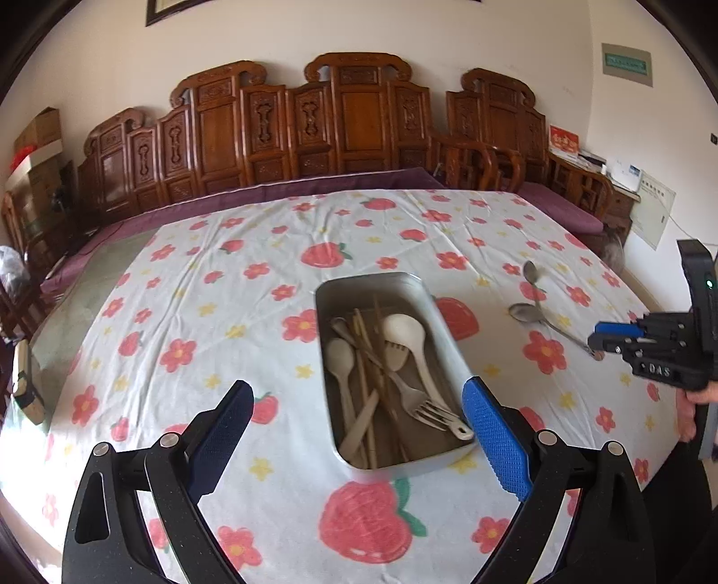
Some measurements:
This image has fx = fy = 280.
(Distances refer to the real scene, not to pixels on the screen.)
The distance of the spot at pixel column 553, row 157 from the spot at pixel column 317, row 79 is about one hundred thirty-eight centimetres.
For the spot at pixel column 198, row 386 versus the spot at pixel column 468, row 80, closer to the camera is the spot at pixel column 198, row 386.
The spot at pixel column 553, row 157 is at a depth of one hundred sixteen centimetres.
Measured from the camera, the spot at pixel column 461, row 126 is one hundred fifteen centimetres away.
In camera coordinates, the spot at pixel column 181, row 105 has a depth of eighty-nine centimetres.
